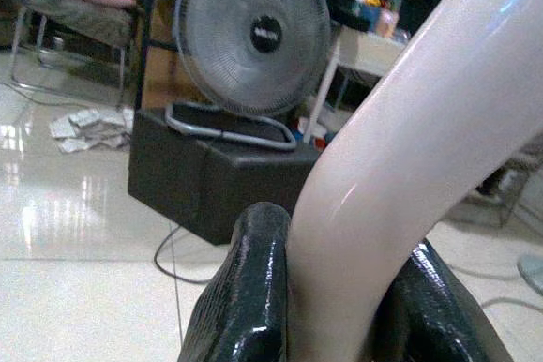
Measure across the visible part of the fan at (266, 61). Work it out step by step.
Actual size ~ 39.2 cm
Endpoints: (179, 54), (322, 66)
Size in pixels = sqrt((322 - 179)**2 + (66 - 54)**2) = 144 px
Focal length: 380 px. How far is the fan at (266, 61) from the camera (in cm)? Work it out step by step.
Depth = focal length * actual size / size in pixels = 380 * 39.2 / 144 = 103.4 cm
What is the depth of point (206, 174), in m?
1.014
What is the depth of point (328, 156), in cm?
6.7
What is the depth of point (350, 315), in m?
0.067
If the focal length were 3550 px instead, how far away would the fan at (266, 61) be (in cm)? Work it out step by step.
Depth = focal length * actual size / size in pixels = 3550 * 39.2 / 144 = 966.4 cm
